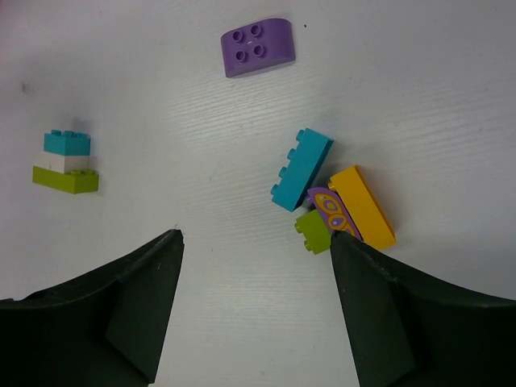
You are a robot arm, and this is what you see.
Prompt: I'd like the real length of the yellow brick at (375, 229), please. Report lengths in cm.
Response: 6.2

